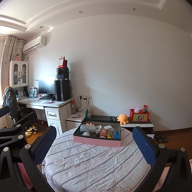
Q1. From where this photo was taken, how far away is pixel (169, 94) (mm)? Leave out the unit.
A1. 1417

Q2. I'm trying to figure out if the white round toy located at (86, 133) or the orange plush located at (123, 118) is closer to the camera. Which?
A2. white round toy

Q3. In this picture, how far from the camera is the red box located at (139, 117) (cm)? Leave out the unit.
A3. 139.7

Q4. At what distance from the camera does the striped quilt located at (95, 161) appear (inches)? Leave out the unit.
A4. 13.8

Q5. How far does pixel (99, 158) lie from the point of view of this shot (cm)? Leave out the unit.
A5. 37.5

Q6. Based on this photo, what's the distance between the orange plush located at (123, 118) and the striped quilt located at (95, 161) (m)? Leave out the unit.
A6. 1.116

